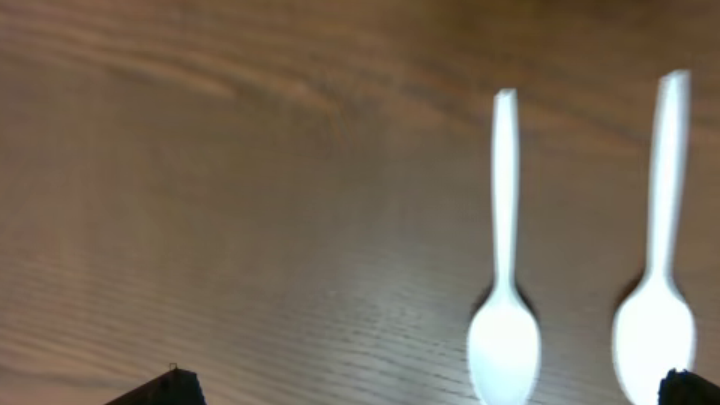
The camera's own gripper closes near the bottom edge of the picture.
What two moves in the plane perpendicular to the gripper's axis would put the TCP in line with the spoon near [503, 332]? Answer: 4.3 centimeters right, 9.4 centimeters down
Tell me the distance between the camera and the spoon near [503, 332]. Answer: 26.2 centimeters
